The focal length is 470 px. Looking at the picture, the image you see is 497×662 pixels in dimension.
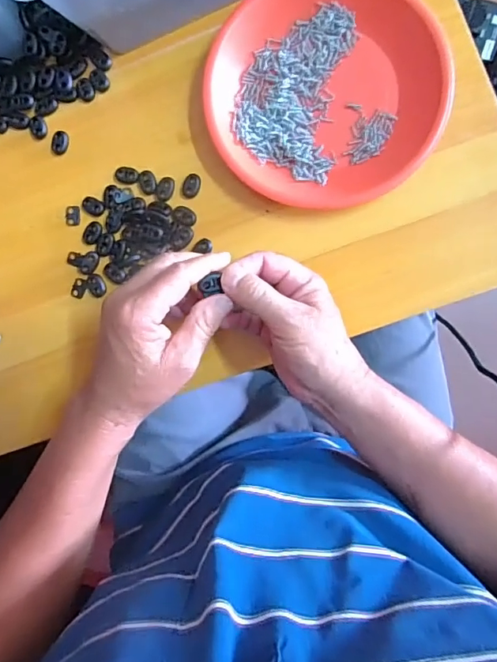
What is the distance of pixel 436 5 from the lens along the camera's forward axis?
37.5 cm

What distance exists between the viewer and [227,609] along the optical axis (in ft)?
0.89

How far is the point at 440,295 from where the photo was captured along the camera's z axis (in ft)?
1.32

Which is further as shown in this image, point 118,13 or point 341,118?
point 341,118

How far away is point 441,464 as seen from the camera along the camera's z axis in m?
0.35

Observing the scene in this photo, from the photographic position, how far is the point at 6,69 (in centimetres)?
39.4

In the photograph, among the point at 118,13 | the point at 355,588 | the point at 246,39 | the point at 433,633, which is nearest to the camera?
the point at 433,633

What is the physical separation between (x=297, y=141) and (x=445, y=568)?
1.050 ft

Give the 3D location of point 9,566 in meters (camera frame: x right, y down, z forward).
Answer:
(-0.166, 0.160, 0.342)

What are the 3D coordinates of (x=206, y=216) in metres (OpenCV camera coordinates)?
(-0.038, -0.103, 0.407)

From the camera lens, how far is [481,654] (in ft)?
0.77

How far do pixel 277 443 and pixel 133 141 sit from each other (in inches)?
12.15

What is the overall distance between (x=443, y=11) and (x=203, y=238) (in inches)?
11.08

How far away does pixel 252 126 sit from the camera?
384 mm

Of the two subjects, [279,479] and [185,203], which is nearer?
[279,479]

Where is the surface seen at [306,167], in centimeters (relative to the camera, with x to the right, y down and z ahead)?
(4.9, -14.0, 38.7)

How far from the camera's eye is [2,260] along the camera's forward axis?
1.411 feet

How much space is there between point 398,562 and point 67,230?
36.3cm

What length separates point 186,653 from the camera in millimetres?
254

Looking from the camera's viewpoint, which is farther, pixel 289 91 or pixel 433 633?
pixel 289 91

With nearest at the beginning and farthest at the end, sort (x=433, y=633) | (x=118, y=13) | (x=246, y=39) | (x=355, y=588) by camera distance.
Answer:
(x=433, y=633)
(x=355, y=588)
(x=118, y=13)
(x=246, y=39)

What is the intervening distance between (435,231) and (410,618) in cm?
26.9

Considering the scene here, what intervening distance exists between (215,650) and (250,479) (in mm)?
124
